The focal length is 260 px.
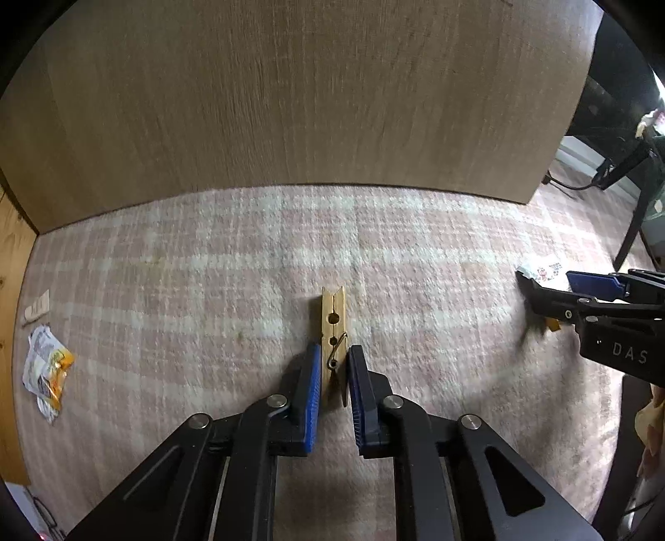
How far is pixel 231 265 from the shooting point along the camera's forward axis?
0.132m

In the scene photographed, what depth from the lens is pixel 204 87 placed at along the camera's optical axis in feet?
0.263

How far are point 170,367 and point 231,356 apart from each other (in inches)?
1.50

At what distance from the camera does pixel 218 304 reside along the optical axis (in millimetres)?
124

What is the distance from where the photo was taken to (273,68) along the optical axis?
7.9cm

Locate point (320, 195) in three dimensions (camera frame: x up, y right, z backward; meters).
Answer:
(0.053, -0.008, -0.148)

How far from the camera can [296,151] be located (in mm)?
120

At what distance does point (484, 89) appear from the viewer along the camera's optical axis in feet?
0.267

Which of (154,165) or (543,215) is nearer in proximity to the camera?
(154,165)

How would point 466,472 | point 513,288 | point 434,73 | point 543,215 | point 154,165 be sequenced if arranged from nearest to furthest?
point 466,472 → point 434,73 → point 154,165 → point 513,288 → point 543,215

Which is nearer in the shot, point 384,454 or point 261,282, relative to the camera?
point 384,454

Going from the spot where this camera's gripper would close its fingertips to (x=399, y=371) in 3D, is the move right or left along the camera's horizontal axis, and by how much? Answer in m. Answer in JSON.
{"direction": "right", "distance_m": 0.032}

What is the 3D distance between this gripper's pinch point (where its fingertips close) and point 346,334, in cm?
1.9

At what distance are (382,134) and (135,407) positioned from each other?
20.0 cm

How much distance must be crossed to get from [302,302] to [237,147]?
88mm

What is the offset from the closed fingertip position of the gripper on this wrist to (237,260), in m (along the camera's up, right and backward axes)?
(0.047, -0.052, -0.002)

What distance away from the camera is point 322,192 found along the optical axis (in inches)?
5.88

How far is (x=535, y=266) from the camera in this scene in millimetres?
139

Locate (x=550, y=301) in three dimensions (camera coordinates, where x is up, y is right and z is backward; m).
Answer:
(-0.011, 0.131, -0.112)

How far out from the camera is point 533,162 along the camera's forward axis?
0.368 ft

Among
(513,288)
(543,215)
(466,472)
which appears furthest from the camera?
(543,215)

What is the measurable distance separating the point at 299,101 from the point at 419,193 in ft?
0.313

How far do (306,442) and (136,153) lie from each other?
0.166 m

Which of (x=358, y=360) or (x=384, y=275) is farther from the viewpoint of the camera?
(x=384, y=275)

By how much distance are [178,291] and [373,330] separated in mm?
109

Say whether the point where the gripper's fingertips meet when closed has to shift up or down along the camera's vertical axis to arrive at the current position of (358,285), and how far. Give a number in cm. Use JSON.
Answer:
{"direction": "up", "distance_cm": 3.3}

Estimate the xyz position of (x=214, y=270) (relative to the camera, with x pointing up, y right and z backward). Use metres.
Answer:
(0.007, -0.066, -0.130)
